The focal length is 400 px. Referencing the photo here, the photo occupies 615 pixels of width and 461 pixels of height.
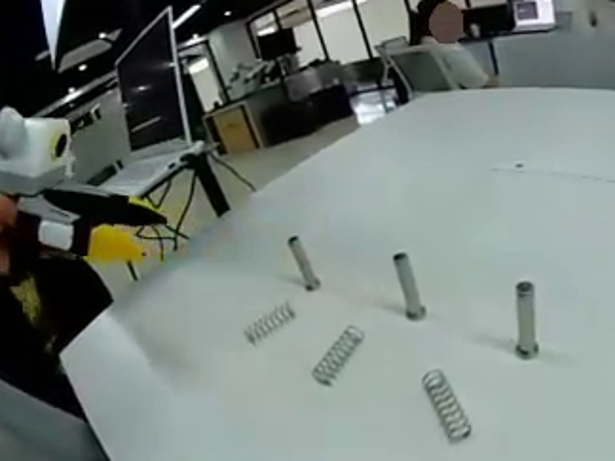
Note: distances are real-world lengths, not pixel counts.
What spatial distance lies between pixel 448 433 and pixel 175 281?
0.464 m

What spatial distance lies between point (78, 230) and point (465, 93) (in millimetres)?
1085

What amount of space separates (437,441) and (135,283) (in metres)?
0.577

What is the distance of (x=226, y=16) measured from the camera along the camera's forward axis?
18.279ft

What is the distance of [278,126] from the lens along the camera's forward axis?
16.716 feet

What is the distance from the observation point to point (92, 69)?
512.8 centimetres

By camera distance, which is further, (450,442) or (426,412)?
(426,412)

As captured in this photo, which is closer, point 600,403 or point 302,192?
point 600,403

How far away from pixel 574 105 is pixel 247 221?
0.733 m

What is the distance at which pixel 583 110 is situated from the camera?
678 millimetres

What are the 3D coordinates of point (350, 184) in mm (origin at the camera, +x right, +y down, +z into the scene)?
(68, -75, 652)

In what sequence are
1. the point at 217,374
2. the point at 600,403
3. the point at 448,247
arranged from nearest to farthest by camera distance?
the point at 600,403, the point at 217,374, the point at 448,247

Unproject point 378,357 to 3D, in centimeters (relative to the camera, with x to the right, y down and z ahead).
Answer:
(5.4, 9.7, 29.1)

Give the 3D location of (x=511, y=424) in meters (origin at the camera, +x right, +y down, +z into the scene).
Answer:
(0.121, 0.113, 0.196)

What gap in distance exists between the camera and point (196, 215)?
3400 mm

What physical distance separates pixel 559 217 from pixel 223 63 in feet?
20.163

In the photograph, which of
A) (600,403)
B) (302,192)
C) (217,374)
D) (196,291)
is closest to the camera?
(600,403)

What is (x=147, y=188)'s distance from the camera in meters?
0.586

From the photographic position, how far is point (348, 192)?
0.622 metres

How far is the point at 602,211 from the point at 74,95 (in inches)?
261.95

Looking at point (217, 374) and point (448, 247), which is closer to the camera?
point (217, 374)

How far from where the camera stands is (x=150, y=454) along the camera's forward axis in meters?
0.285

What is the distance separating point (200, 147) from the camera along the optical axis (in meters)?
0.629
